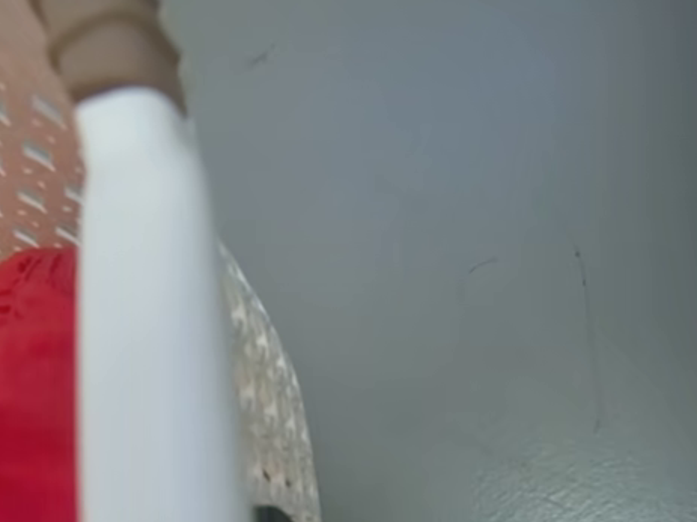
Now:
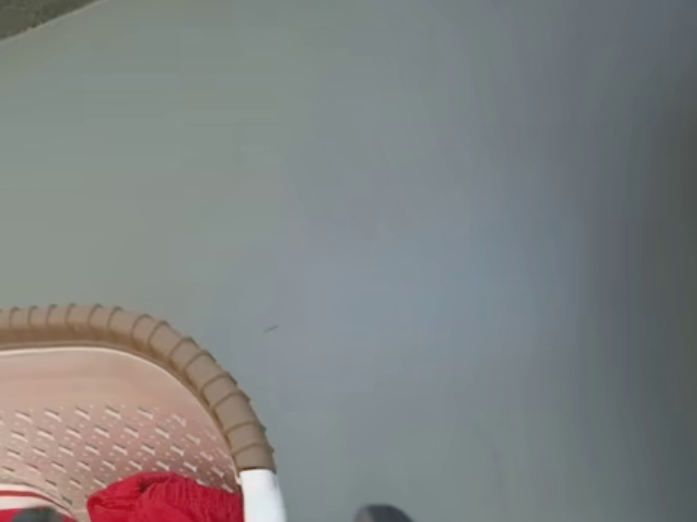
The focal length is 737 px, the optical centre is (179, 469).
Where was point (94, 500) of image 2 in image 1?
out of view
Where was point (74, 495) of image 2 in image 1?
out of view
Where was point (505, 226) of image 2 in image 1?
out of view
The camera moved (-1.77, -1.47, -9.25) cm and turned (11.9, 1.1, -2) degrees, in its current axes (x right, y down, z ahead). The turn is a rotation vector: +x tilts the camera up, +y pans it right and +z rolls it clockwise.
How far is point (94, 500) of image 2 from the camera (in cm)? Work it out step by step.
In image 1: out of view, so can't triangulate
Estimated depth ≈ 25.4 cm
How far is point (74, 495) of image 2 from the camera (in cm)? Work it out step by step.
In image 1: out of view, so can't triangulate
Estimated depth ≈ 26.4 cm
